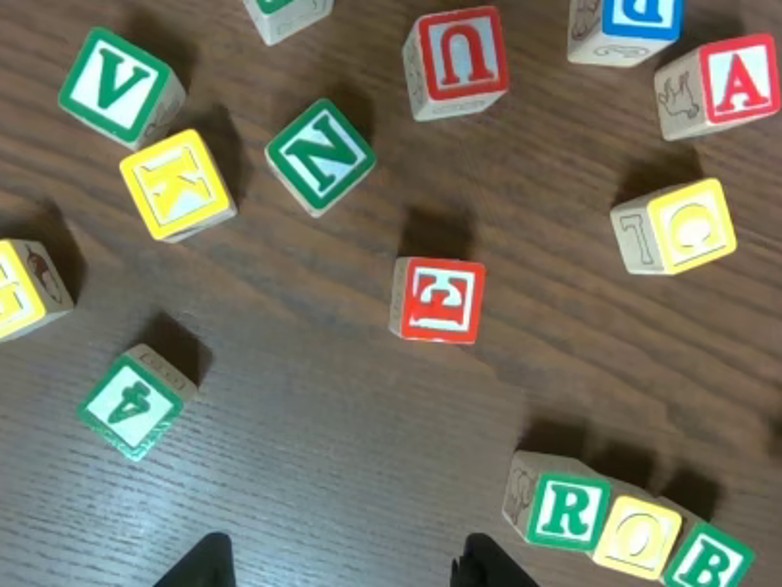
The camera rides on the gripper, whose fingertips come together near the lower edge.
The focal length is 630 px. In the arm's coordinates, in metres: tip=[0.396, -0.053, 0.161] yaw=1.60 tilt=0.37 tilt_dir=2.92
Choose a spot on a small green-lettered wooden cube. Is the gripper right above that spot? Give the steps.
Small green-lettered wooden cube: pixel (132, 406)
Going straight down, the gripper lands at: (298, 390)
Gap right in the picture ≈ -0.061 m
Gap up in the picture ≈ -0.001 m
Picture right, in the arm's axes = (cos(yaw), sin(yaw)) = (cos(1.60), sin(1.60)) = (-0.029, 1.000)
Picture up, in the arm's axes = (-sin(yaw), cos(yaw)) = (-1.000, -0.029)
Move = gap right × picture right + gap up × picture up = -0.061 × (-0.029, 1.000) + (-0.001) × (-1.000, -0.029) = (0.003, -0.061) m
Target = tip + move = (0.396, -0.053) + (0.003, -0.061) = (0.399, -0.114) m
Length of the move = √(0.003² + (-0.061)²) = 0.061 m
Lined up (within 0.02 m)? 0.061 ≥ 0.02, so no
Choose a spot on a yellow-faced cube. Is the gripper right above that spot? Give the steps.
Yellow-faced cube: pixel (170, 172)
Going straight down, the gripper lands at: (298, 390)
Gap right in the picture ≈ -0.047 m
Gap up in the picture ≈ 0.081 m
Picture right, in the arm's axes = (cos(yaw), sin(yaw)) = (cos(1.60), sin(1.60)) = (-0.029, 1.000)
Picture up, in the arm's axes = (-sin(yaw), cos(yaw)) = (-1.000, -0.029)
Move = gap right × picture right + gap up × picture up = -0.047 × (-0.029, 1.000) + 0.081 × (-1.000, -0.029) = (-0.080, -0.049) m
Target = tip + move = (0.396, -0.053) + (-0.080, -0.049) = (0.316, -0.102) m
Length of the move = √((-0.080)² + (-0.049)²) = 0.094 m
Lined up (within 0.02 m)? 0.094 ≥ 0.02, so no
